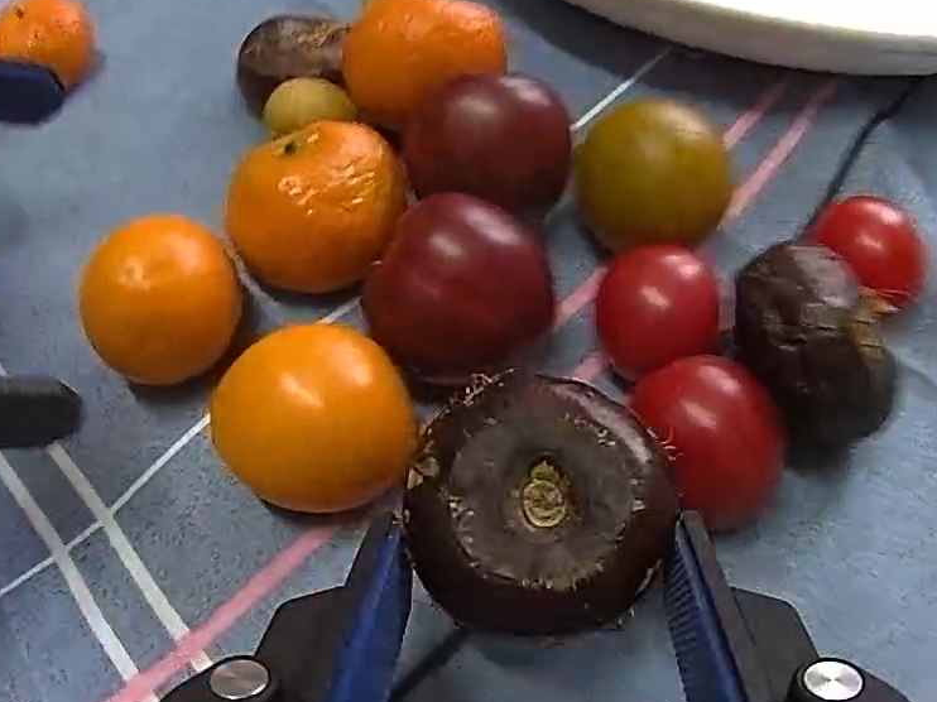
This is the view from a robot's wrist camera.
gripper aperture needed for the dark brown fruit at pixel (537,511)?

It measures about 4.0 centimeters.

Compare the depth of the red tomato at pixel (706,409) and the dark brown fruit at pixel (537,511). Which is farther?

It would be the red tomato.

